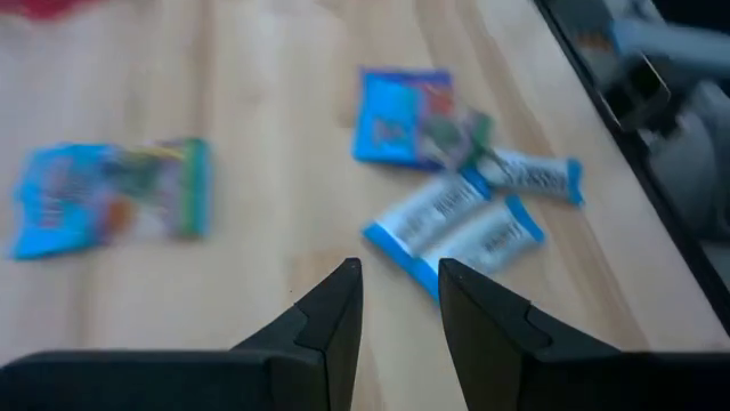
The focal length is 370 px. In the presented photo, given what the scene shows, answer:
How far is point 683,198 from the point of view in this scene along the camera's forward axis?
11.27 inches

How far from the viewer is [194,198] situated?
214 mm

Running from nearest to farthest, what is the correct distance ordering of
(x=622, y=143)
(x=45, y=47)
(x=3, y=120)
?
(x=3, y=120) < (x=45, y=47) < (x=622, y=143)

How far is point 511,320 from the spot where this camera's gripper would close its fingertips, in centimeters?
4.5

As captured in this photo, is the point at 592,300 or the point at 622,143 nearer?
the point at 592,300

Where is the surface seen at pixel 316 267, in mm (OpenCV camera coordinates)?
(-30, 34, 212)

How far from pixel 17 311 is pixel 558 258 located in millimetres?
302

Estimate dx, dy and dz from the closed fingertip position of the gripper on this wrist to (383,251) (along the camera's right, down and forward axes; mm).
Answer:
(-1, 7, 113)

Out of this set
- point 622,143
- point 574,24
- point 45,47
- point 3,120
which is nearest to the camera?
point 3,120

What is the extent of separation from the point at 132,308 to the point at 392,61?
0.25 m

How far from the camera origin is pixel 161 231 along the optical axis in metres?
0.21

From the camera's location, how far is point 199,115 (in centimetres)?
24.8

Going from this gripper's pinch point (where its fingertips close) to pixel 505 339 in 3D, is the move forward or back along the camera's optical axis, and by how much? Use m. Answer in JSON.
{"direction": "back", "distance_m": 0.045}

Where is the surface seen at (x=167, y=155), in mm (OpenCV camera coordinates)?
(-124, -33, 226)

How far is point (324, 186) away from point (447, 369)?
5.09 inches

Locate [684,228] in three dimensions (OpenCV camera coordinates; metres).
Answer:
(0.235, 0.015, 0.271)

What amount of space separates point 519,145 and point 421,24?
14.6 cm

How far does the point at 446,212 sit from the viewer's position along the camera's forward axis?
0.23 metres

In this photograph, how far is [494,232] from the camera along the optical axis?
232mm

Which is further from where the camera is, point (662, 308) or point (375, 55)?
point (375, 55)

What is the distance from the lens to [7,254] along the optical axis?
0.19 m

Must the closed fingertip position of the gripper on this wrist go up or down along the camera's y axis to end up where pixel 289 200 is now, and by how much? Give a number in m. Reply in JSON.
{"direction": "up", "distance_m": 0.024}

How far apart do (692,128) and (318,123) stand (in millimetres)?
282

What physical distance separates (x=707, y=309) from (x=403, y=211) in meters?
0.21

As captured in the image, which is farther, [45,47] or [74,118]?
[45,47]

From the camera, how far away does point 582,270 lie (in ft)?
0.79

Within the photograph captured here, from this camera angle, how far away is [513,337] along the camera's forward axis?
2.46 inches
